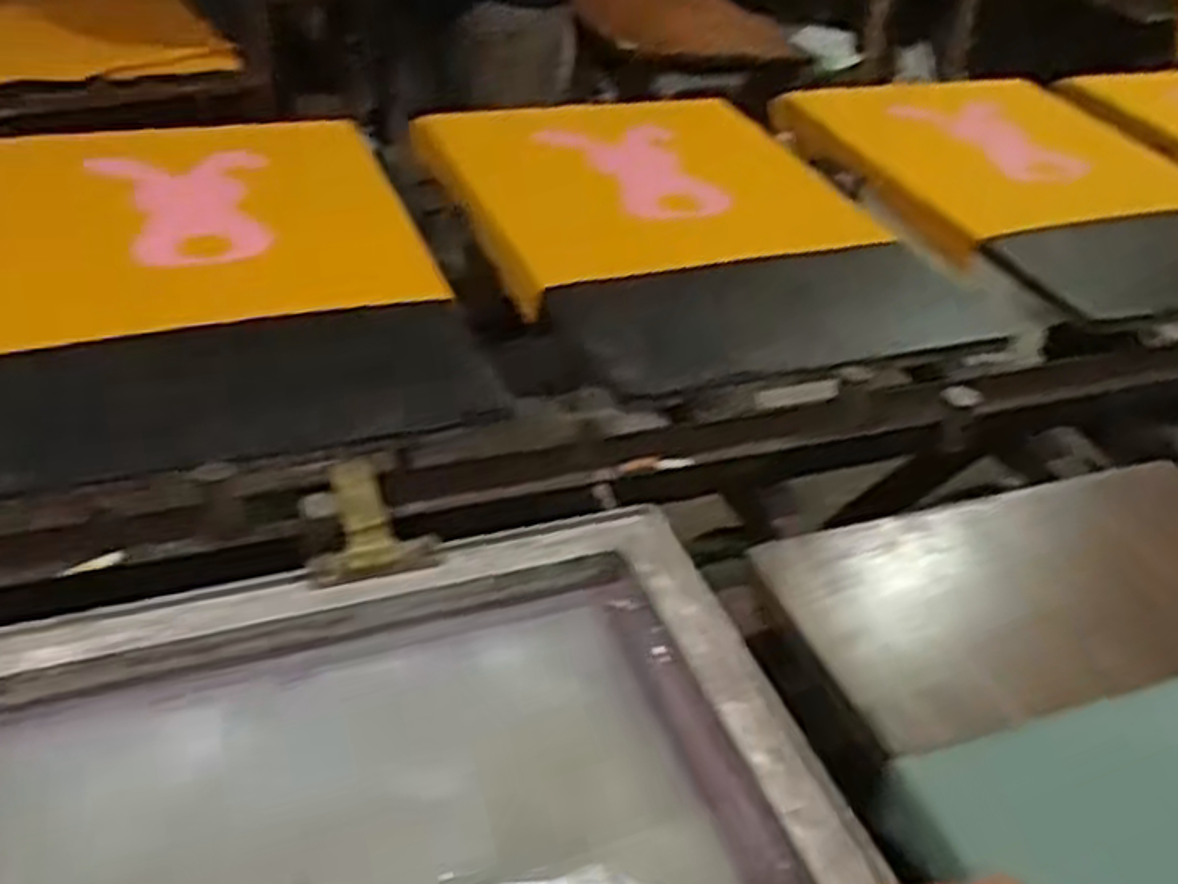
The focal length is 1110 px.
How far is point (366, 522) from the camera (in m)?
0.675
